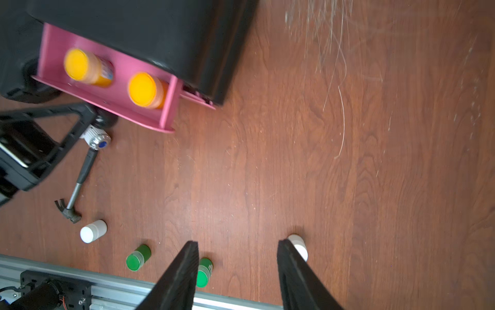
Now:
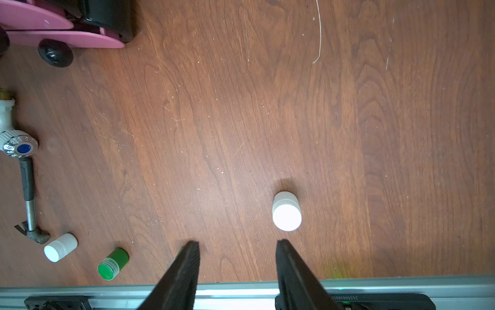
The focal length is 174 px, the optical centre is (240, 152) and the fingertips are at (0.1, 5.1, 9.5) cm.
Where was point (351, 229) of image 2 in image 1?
[336, 275]
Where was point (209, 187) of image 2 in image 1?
[241, 216]
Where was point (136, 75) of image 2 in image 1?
[213, 123]
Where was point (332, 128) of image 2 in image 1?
[337, 201]
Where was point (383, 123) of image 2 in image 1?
[369, 208]
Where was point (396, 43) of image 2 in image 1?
[383, 164]
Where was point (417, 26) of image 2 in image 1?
[396, 159]
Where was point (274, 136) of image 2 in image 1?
[298, 194]
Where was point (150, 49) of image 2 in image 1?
[230, 112]
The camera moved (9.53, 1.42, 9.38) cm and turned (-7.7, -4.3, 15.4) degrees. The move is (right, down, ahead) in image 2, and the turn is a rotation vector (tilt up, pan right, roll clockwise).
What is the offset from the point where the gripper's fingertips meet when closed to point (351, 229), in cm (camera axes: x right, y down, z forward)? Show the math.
In image 1: (336, 275)
Lens distortion: small, but non-square pixels can throw off triangulation
Depth ≈ 22.2 cm
Right of the camera ≈ 14.3 cm
Down from the camera ≈ 9.2 cm
Offset = (right, down, depth) - fingertips = (14.3, 9.2, 22.2) - (0.1, 5.1, 9.5) = (14.2, 4.1, 12.7) cm
Between the fingers? no
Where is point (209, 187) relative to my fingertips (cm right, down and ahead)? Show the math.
In image 1: (241, 216)
Lens distortion: small
Without the rotation = (241, 216) rotated by (7.7, 4.3, -15.4) degrees = (267, 187)
Parallax in x = 267 - 209 = 58 px
Pixels from centre = 267 - 240 = 27 px
Depth = (focal length · move right - pixels from centre · move ahead) / parallax = (174 · 9.53 - 27 · 9.38) / 58 = (1658.22 - 253.26) / 58 = 1404.96 / 58 = 24.2 cm
Right of the camera ≈ -4.3 cm
Down from the camera ≈ 4.5 cm
Offset = (right, down, depth) - fingertips = (-4.3, 4.5, 24.2) - (0.1, 5.1, 9.5) = (-4.4, -0.6, 14.7) cm
Between the fingers? no
